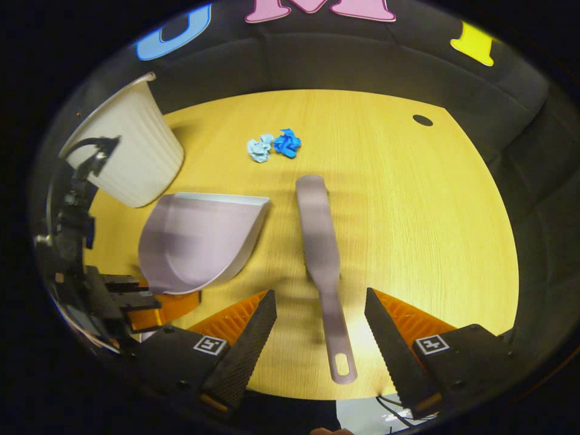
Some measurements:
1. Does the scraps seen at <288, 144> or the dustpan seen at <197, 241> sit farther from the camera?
scraps
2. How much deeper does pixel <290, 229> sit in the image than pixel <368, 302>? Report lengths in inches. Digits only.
5.3
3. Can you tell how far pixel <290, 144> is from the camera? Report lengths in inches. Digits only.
12.2
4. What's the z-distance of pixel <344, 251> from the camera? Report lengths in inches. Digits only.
9.0
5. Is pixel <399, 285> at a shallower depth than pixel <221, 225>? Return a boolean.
True
